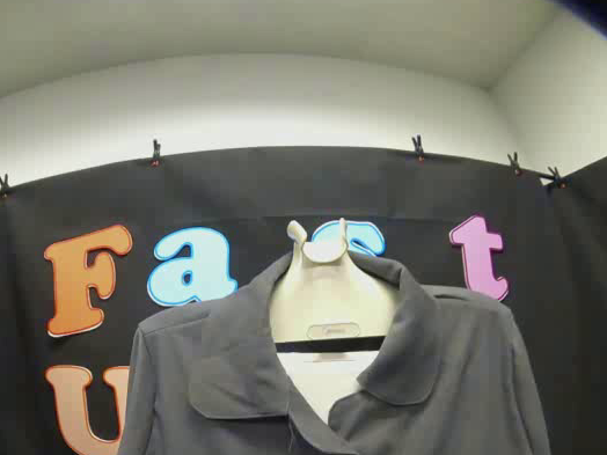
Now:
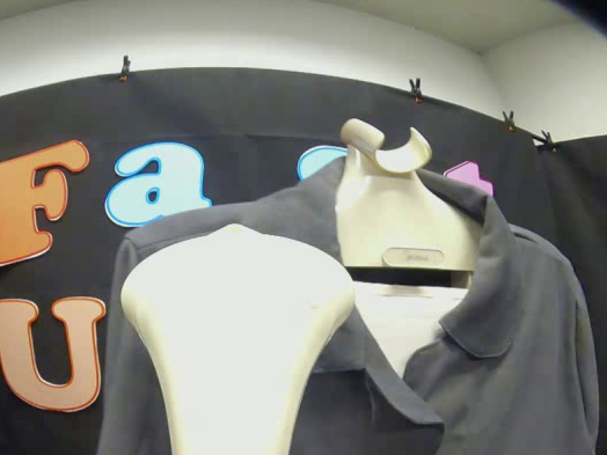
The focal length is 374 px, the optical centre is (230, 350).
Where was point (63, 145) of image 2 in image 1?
[109, 229]
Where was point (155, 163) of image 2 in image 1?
[188, 248]
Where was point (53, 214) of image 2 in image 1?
[104, 293]
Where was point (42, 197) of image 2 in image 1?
[94, 277]
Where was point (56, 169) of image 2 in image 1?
[104, 252]
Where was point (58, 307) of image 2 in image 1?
[108, 374]
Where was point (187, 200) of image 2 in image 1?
[215, 282]
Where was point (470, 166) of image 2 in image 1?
[477, 220]
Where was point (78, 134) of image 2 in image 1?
[121, 219]
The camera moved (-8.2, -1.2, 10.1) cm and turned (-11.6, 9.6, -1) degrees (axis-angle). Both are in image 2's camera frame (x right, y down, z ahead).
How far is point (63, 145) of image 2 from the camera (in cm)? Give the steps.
Same point in image 1: (109, 229)
Lens distortion: too large to triangulate
Estimated depth ≈ 66.8 cm
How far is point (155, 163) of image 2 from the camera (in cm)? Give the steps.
Same point in image 1: (188, 248)
Lens distortion: too large to triangulate
Estimated depth ≈ 70.9 cm
